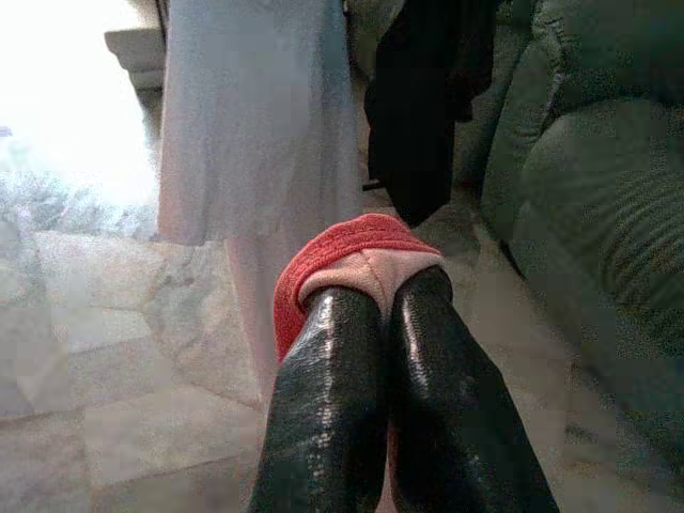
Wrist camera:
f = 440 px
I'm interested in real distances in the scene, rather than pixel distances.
- how far away is the spot at pixel (55, 351) from the spot at pixel (128, 432)
Roughly is fine.
- approx. 0.23 m
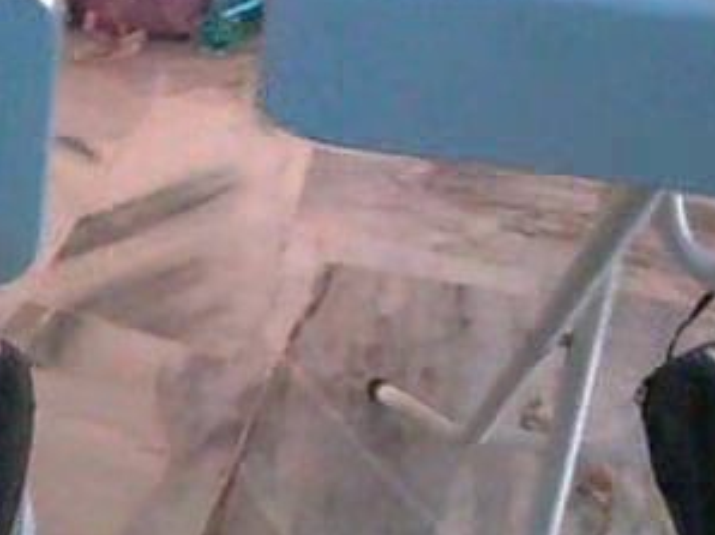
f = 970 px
- how far away is the spot at pixel (382, 101) from the spot at pixel (433, 397)
Roughly is fine.
- approx. 0.96 m
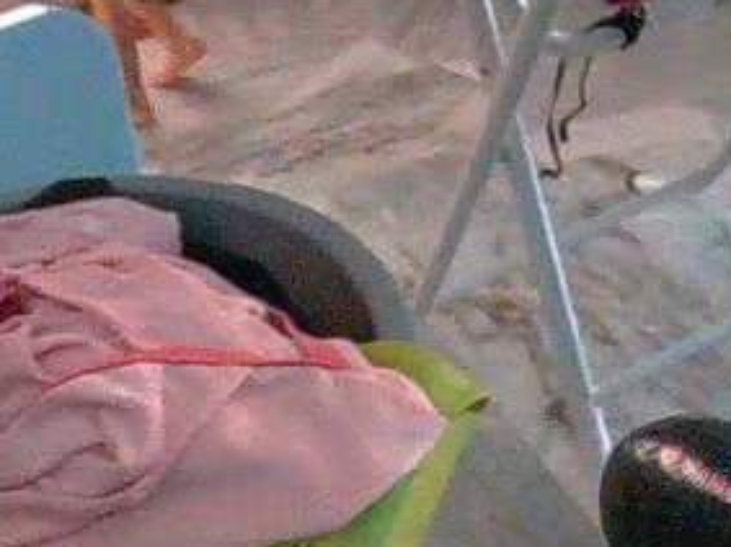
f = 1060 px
- how far away is the spot at pixel (280, 455) from the spot at pixel (698, 527)
Roughly is fine.
- approx. 0.21 m
